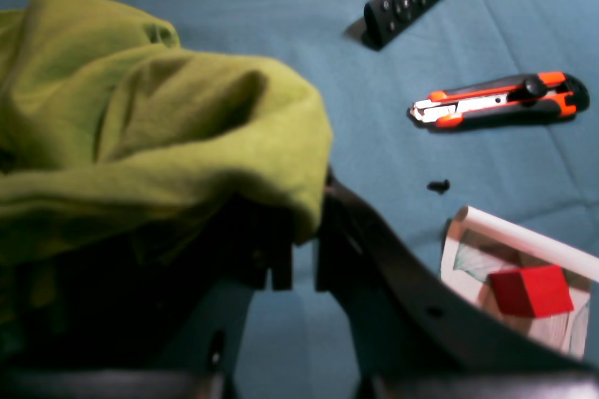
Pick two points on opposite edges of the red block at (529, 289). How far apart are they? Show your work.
Real size ≈ 3.2 cm
Edge pixels: (527, 267), (533, 318)
Size in the image = sqrt((533 - 527)^2 + (318 - 267)^2) = 51 px
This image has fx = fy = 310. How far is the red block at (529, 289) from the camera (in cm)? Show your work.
Depth = focal length * real size / size in the image = 310 * 3.2 / 51 = 19.5 cm
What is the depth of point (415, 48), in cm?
28.1
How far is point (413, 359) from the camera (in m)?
0.055
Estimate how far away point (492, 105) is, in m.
0.253
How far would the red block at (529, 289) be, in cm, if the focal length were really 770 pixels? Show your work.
Depth = focal length * real size / size in the image = 770 * 3.2 / 51 = 48.3 cm
